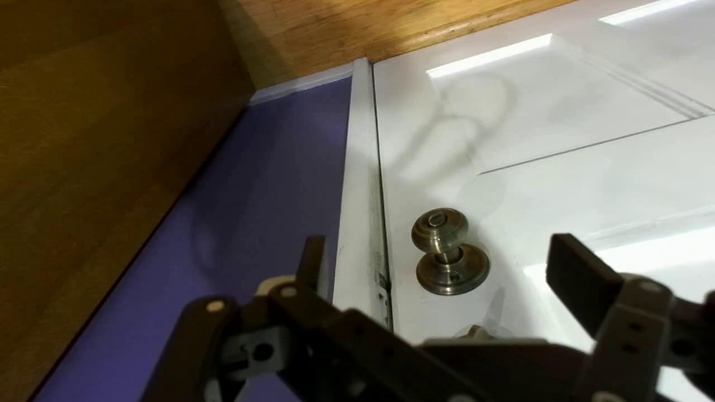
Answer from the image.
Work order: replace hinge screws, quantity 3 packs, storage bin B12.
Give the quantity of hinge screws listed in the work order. 3 packs
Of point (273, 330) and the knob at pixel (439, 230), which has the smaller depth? Looks like point (273, 330).
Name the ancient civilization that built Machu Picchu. The Inca
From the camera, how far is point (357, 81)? It's 985 mm away.
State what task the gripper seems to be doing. It seems to be reaching for a door knob, perhaps to open or close the door.
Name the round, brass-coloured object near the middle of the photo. A door knob
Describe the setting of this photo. It is indoors, at a white panelled door next to a purple wall.
